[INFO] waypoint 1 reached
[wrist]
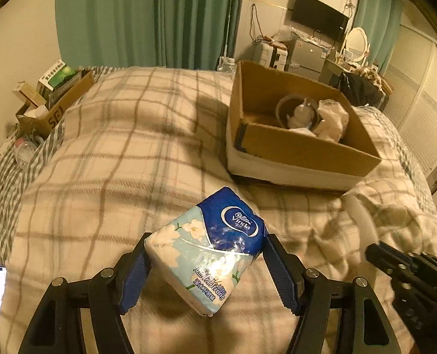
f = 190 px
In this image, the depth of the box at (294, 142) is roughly 7.2 inches.
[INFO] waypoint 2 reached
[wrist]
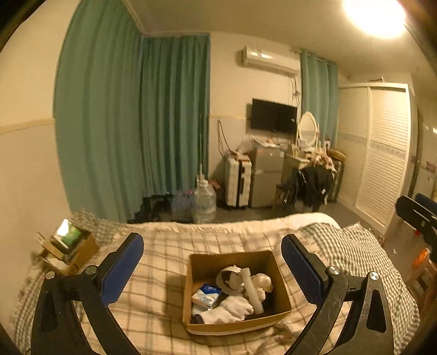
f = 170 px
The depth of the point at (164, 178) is 92.8 inches.
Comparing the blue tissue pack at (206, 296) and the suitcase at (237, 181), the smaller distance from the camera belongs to the blue tissue pack.
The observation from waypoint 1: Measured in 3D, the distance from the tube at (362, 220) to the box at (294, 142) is 6.6 inches.
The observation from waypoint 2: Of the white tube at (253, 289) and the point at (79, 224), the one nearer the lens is the white tube at (253, 289).
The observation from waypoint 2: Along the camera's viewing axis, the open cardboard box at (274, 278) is 13.9 inches out.
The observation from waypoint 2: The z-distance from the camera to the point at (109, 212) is 48.2 inches.
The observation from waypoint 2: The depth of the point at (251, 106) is 82.7 inches.
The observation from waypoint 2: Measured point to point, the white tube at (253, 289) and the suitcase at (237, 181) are 67.0 inches apart.
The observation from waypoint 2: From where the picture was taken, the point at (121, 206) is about 59.4 inches away.
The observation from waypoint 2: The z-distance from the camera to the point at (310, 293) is 2.5 inches.
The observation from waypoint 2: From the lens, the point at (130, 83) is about 59.6 inches away.
